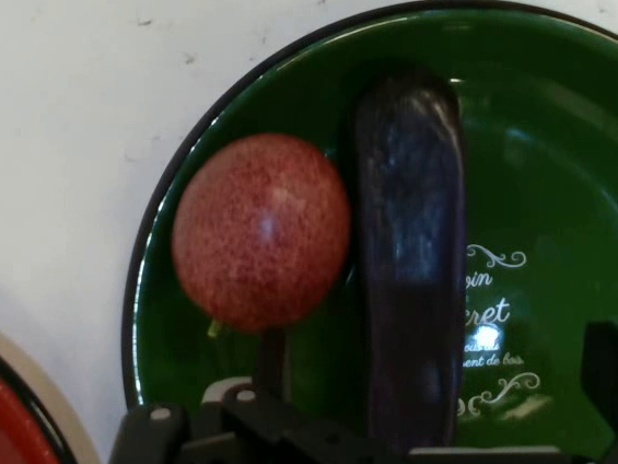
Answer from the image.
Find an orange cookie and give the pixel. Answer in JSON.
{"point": null}
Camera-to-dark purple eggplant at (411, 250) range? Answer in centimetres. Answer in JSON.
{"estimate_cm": 21.3}
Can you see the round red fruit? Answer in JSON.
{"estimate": true}
